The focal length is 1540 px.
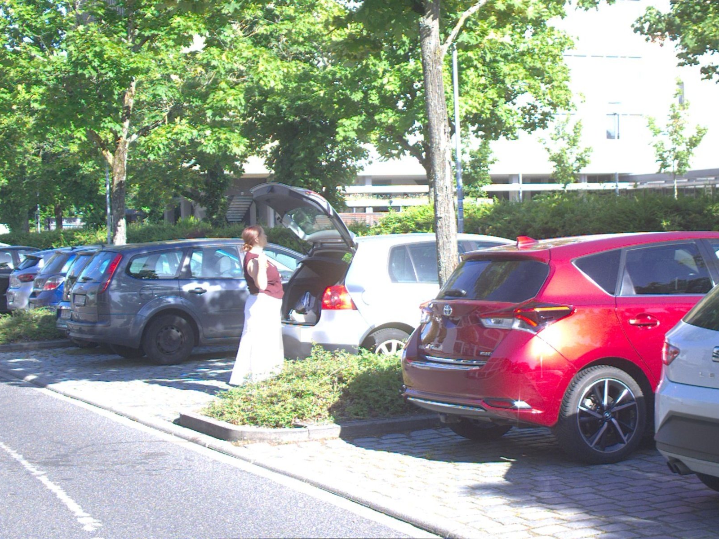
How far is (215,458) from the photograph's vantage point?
11607 mm

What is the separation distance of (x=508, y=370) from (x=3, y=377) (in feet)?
35.1

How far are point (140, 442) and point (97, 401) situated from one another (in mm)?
3234

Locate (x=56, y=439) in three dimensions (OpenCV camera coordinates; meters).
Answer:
(-2.49, 1.39, 12.64)

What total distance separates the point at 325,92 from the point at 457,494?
82.0ft

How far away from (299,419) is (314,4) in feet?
13.4

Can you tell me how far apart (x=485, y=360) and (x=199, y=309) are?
9.07m

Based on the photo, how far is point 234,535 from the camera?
842cm

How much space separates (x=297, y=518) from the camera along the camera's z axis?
891 centimetres

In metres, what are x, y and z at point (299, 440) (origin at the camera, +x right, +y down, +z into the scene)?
(-0.44, 1.27, 11.47)

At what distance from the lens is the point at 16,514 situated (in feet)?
29.2

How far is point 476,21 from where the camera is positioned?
43.3 feet

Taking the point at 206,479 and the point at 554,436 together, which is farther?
the point at 206,479

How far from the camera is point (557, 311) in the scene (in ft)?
32.3

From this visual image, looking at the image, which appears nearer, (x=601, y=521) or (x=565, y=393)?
(x=601, y=521)

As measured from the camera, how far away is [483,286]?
10.5 metres

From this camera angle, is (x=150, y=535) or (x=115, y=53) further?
(x=115, y=53)

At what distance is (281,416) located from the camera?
12.2 m

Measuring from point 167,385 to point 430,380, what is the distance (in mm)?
6874

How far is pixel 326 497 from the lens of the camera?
31.7 ft

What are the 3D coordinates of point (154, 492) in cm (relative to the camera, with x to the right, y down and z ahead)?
(-132, 142, 989)

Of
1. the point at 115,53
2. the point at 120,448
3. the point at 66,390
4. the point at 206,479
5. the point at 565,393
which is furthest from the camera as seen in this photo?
the point at 115,53

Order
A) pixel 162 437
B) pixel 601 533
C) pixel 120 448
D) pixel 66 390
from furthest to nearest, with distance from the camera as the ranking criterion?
pixel 66 390
pixel 162 437
pixel 120 448
pixel 601 533
